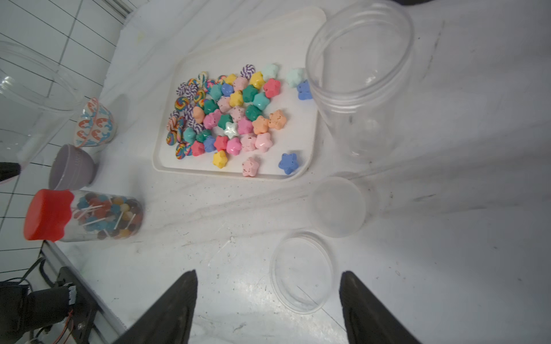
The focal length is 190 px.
> How much up or down, in tool terms, separates the jaws' aim from the white tray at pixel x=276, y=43 (inches)? Tell me briefly.
Nudge it 4.7 in up.
> How far do I shift left or right to line up with the white tray (inches)? Tell me briefly.
Should be 0.4 in right.
> does the gripper need to shift left to line up with the jar at pixel x=79, y=215
yes
> Tell me whether the jaws would still fall short of the white tray once pushed 4.3 in along their axis.
yes
> From the fingertips, how far forward (along the gripper axis) is the jar at pixel x=79, y=215 (inches)? Tell me briefly.
About 6.3 in along the axis.
